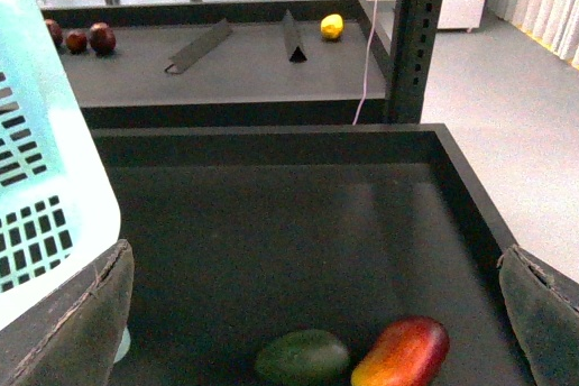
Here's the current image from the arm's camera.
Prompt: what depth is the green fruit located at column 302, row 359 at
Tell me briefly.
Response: The green fruit located at column 302, row 359 sits about 18.0 inches away.

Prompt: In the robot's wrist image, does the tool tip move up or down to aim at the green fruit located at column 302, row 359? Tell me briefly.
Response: That's a move down.

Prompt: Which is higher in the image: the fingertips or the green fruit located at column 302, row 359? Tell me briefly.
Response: The fingertips are higher in the image.

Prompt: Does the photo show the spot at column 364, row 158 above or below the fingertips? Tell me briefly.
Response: The spot at column 364, row 158 appears above the fingertips in the photo.

